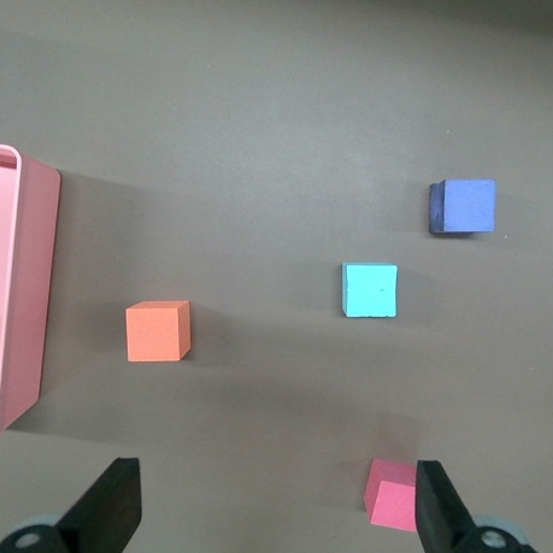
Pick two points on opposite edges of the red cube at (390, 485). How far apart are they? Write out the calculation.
True size: about 8.2 cm
Edges: (390, 460), (390, 528)
Apparent size = 528 - 460 = 68 px
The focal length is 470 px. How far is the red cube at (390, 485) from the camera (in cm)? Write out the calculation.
Depth = focal length * true size / apparent size = 470 * 8.2 / 68 = 56.7 cm
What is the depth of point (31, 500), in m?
0.621
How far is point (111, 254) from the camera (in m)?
0.584
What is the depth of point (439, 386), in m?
0.617
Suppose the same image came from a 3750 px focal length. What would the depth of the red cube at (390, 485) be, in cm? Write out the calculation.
Depth = focal length * true size / apparent size = 3750 * 8.2 / 68 = 452.2 cm
